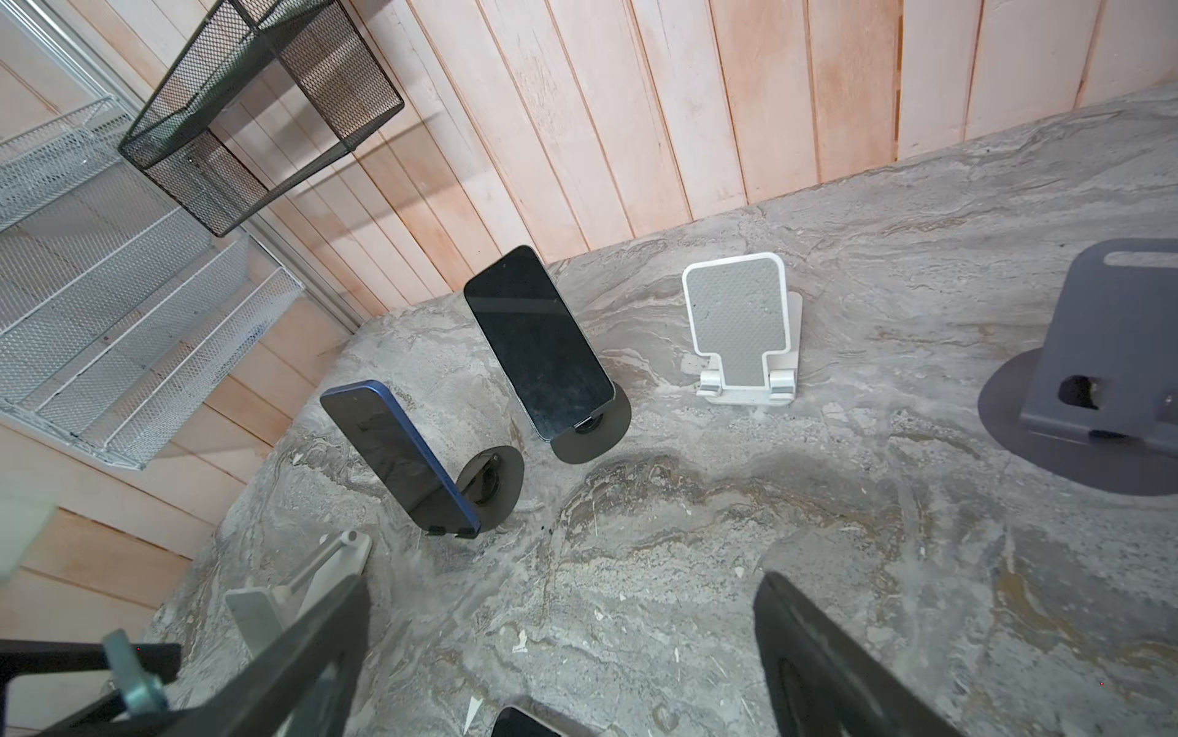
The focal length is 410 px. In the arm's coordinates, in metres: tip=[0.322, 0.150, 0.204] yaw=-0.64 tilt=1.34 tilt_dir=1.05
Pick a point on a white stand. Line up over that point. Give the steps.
White stand: pixel (259, 610)
Spot straight below the gripper: (737, 735)
Gap right in the image ≈ -0.330 m
Gap up in the image ≈ 0.090 m
Image right, in the arm's axes = (cos(yaw), sin(yaw)) = (cos(-0.64), sin(-0.64)) = (0.802, -0.597)
Image up, in the arm's axes = (-sin(yaw), cos(yaw)) = (0.597, 0.802)
Move = gap right * image right + gap up * image up = -0.330 * (0.802, -0.597) + 0.090 * (0.597, 0.802) = (-0.211, 0.269) m
Target = tip + move = (0.322, 0.150) + (-0.211, 0.269) = (0.111, 0.419) m
Distance to move = sqrt((-0.211)^2 + 0.269^2) = 0.342 m
Already lined up (within 0.02 m)? 0.342 >= 0.02, so no
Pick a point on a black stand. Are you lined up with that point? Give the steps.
Black stand: pixel (595, 436)
Spot straight below the gripper: (737, 735)
Gap right in the image ≈ -0.059 m
Gap up in the image ≈ 0.198 m
Image right, in the arm's axes = (cos(yaw), sin(yaw)) = (cos(-0.64), sin(-0.64)) = (0.802, -0.597)
Image up, in the arm's axes = (-sin(yaw), cos(yaw)) = (0.597, 0.802)
Move = gap right * image right + gap up * image up = -0.059 * (0.802, -0.597) + 0.198 * (0.597, 0.802) = (0.071, 0.194) m
Target = tip + move = (0.322, 0.150) + (0.071, 0.194) = (0.393, 0.344) m
Distance to move = sqrt(0.071^2 + 0.194^2) = 0.207 m
Lined up (within 0.02 m)? 0.207 >= 0.02, so no
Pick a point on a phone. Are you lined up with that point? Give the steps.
Phone: pixel (534, 333)
Spot straight below the gripper: (737, 735)
Gap right in the image ≈ -0.064 m
Gap up in the image ≈ 0.228 m
Image right, in the arm's axes = (cos(yaw), sin(yaw)) = (cos(-0.64), sin(-0.64)) = (0.802, -0.597)
Image up, in the arm's axes = (-sin(yaw), cos(yaw)) = (0.597, 0.802)
Move = gap right * image right + gap up * image up = -0.064 * (0.802, -0.597) + 0.228 * (0.597, 0.802) = (0.085, 0.221) m
Target = tip + move = (0.322, 0.150) + (0.085, 0.221) = (0.407, 0.371) m
Distance to move = sqrt(0.085^2 + 0.221^2) = 0.237 m
Lined up (within 0.02 m)? 0.237 >= 0.02, so no
